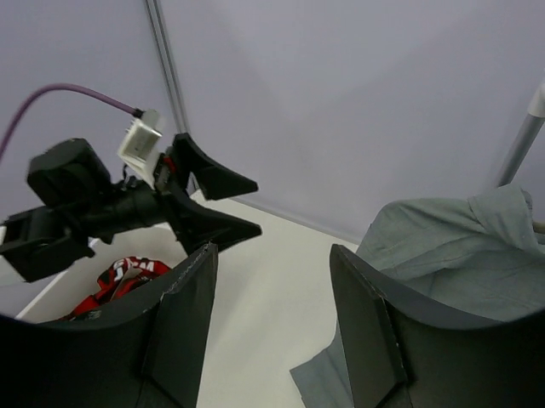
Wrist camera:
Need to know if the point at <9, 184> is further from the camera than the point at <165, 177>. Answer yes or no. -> yes
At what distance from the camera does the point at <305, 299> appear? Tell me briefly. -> Looks like 82.6cm.
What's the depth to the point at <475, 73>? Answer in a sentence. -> I'd say 58.3cm.
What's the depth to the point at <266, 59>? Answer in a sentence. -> The depth is 78.1cm.
